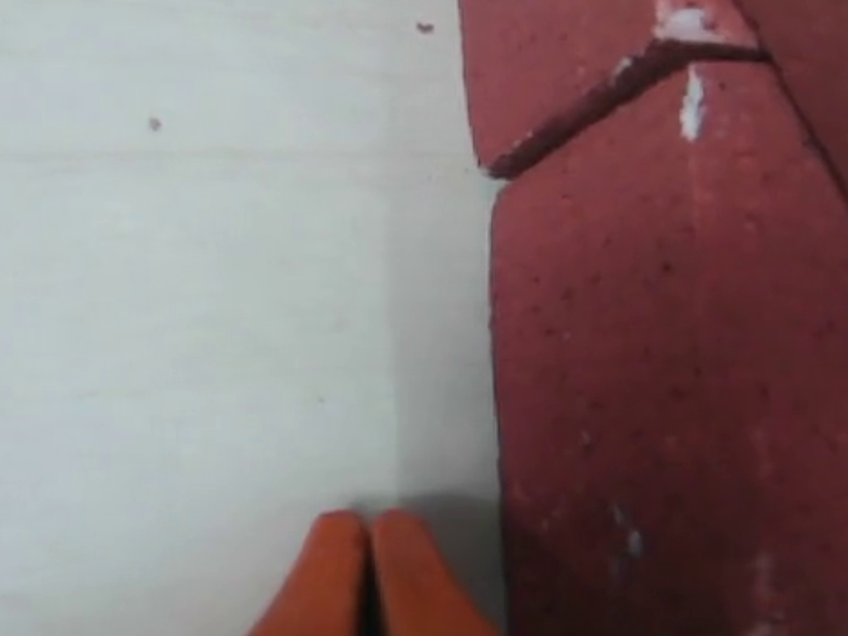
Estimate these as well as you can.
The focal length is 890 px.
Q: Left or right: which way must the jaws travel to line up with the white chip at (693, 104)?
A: right
